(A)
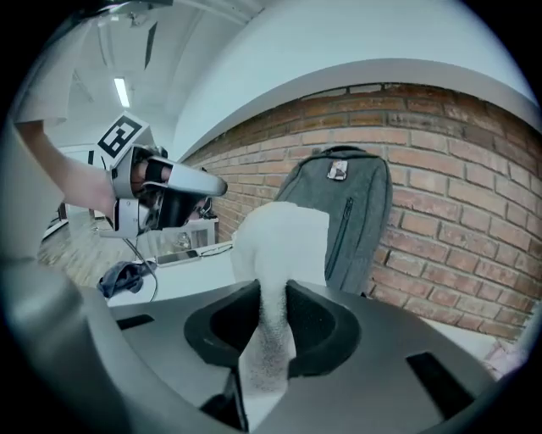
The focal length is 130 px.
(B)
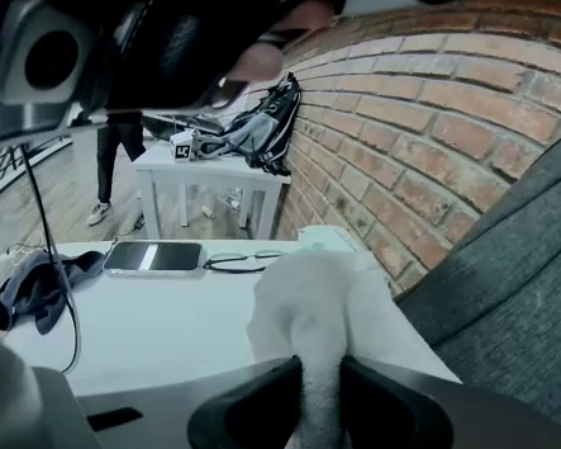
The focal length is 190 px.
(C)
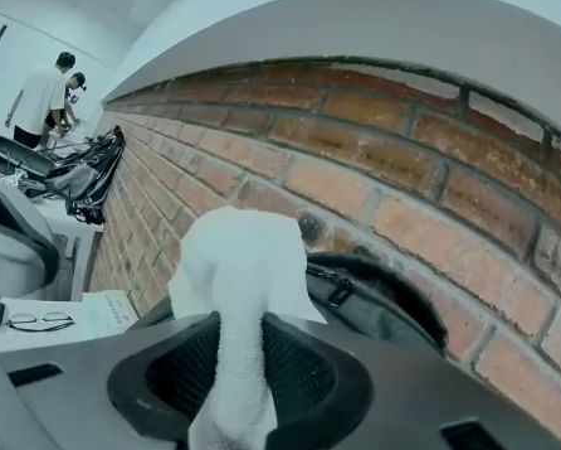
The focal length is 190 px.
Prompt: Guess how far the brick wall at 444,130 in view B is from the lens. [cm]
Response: Approximately 22.8 centimeters.

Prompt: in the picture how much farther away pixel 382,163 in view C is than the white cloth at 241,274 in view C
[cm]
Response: Something like 10.0 centimeters.

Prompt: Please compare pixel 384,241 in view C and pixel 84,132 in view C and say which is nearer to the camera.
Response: Looks like pixel 384,241 in view C.

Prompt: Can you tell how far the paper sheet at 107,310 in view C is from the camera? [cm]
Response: 28.3 centimeters or so.

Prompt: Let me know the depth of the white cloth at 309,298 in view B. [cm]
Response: Maybe 10.8 centimeters.

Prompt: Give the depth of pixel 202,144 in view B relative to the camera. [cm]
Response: The depth is 71.7 centimeters.

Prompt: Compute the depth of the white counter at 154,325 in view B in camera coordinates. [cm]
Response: 20.3 centimeters.

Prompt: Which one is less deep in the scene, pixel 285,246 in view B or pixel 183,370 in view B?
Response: Pixel 183,370 in view B sits closer.

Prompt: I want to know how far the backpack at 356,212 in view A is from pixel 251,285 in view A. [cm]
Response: I get 23.0 centimeters.

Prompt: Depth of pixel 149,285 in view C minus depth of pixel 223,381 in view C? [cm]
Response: Pixel 149,285 in view C sits 27.6 centimeters further back.

